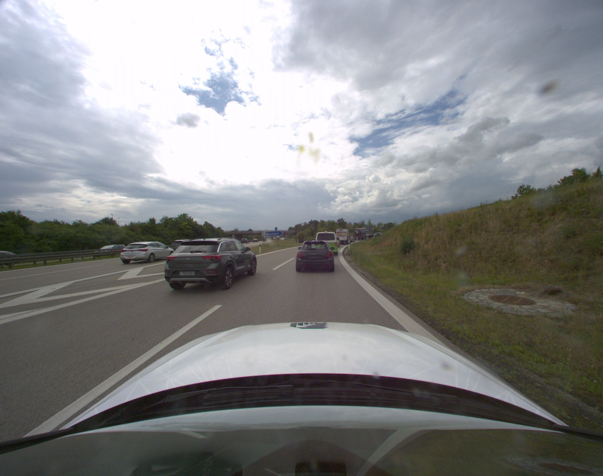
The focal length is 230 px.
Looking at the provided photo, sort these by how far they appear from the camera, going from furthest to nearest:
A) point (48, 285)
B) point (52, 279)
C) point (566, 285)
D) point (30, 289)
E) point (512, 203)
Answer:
point (512, 203) > point (52, 279) > point (48, 285) > point (30, 289) > point (566, 285)

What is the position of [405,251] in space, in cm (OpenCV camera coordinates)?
(707, 102, 1593)

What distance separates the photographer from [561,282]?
5574mm

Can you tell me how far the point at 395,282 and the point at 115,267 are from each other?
15.2 metres

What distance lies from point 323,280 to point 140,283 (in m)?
6.45

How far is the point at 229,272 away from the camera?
6.79m

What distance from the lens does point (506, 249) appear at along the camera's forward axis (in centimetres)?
854

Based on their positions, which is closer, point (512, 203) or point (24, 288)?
point (24, 288)

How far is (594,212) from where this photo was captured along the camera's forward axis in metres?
7.26

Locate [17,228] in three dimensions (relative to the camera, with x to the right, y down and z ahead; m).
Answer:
(-39.02, -1.11, 30.56)

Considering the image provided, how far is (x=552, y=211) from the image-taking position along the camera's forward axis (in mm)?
8615

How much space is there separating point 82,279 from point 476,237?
1725 cm

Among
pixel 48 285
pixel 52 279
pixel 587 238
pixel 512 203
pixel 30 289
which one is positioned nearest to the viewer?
pixel 587 238

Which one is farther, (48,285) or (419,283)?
(48,285)

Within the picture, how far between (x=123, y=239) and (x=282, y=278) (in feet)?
188

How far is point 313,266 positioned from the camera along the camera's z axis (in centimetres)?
970

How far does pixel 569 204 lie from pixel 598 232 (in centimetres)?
256

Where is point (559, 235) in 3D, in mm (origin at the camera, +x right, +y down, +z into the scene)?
(8235, -52, 7316)

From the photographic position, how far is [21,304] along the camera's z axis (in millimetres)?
5497

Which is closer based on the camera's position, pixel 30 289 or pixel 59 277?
pixel 30 289

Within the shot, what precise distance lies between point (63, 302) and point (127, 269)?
7.26 meters

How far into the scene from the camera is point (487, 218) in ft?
39.7

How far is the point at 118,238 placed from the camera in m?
48.9
